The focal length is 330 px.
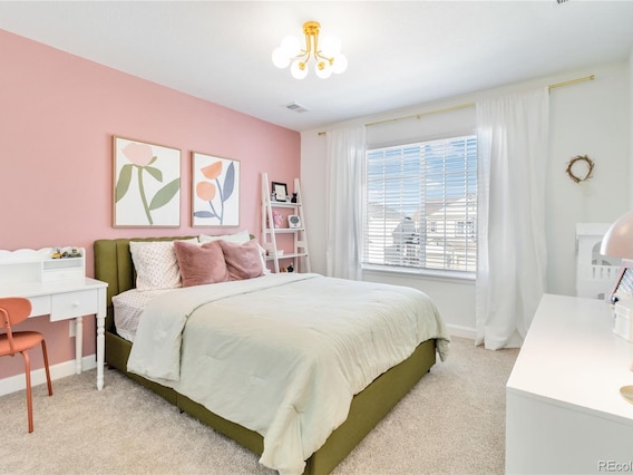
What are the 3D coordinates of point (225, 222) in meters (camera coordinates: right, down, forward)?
(-1.04, -0.17, 3.77)

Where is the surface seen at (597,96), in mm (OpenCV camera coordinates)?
(2401, -1203, 2852)

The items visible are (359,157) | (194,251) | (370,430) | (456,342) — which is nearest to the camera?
(370,430)

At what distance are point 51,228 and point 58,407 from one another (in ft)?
4.21

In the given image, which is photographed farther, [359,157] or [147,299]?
[359,157]

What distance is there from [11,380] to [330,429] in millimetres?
2416

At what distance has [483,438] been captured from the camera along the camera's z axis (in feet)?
6.10

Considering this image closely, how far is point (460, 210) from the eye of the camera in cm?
357

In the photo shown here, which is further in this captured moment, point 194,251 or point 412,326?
point 194,251

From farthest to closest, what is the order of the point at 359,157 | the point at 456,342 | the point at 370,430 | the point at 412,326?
the point at 359,157 → the point at 456,342 → the point at 412,326 → the point at 370,430

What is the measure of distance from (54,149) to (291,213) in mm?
2797

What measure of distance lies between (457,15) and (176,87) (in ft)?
8.26

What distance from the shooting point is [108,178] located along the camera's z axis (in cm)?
284

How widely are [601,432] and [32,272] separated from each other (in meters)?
3.20

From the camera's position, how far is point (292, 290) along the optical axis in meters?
2.60

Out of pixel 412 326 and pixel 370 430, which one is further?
pixel 412 326

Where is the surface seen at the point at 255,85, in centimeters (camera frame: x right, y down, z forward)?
(-58, -146, 317)

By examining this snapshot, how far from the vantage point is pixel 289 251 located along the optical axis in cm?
470

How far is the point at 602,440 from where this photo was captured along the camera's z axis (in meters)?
0.87

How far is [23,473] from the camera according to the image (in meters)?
1.56

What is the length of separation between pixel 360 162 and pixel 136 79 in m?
2.52

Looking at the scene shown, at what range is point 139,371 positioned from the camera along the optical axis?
84.9 inches

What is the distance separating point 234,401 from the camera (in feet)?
5.50
